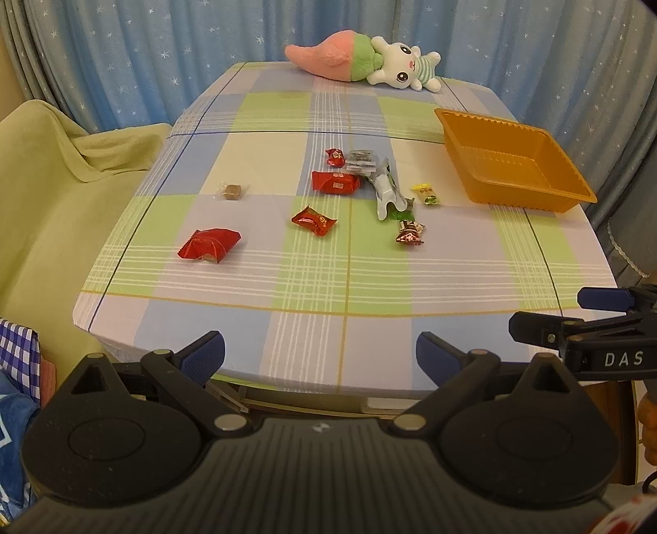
**Question:** Now determine: the red packet located at (210,245) or the yellow candy located at (426,194), which is farther from the camera?
**Answer:** yellow candy

**Question:** The red packet located at (210,245) to the yellow candy located at (426,194), how far? Measure in m. A rough figure will do. Number only.
**Answer:** 0.30

**Question:** What's the depth to the plaid-covered table located at (349,288)? Measure in m. A rough figure will do. Number only.
**Answer:** 0.34

**Question:** depth from camera for the brown candy located at (233,192)
Measure in m. A rough figure will do. Number only.
**Answer:** 0.41

